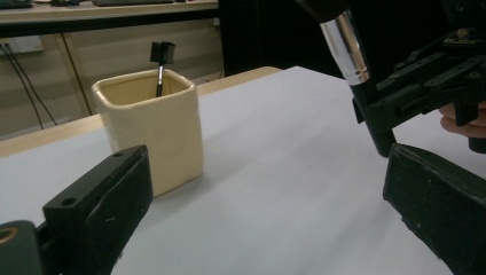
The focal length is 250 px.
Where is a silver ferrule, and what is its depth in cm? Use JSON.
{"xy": [338, 30], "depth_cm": 16.1}
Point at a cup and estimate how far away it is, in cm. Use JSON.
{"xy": [146, 119], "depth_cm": 20.9}
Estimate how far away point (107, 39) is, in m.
1.301
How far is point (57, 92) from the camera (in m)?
1.224
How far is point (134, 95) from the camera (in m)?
0.268
